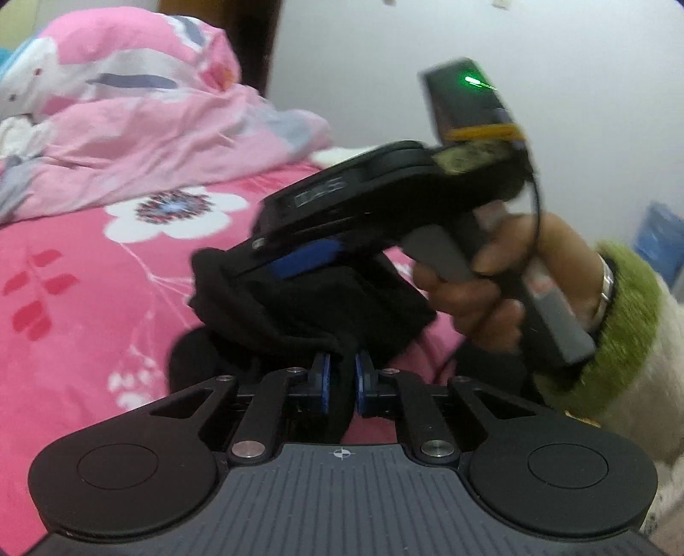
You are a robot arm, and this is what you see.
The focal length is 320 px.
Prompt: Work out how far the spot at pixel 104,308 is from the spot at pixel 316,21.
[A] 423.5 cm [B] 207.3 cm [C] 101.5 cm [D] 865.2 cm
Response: [B] 207.3 cm

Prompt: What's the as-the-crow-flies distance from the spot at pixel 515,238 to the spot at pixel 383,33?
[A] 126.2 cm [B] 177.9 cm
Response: [B] 177.9 cm

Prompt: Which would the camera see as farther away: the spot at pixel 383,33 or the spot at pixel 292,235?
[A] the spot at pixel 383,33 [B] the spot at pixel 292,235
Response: [A] the spot at pixel 383,33

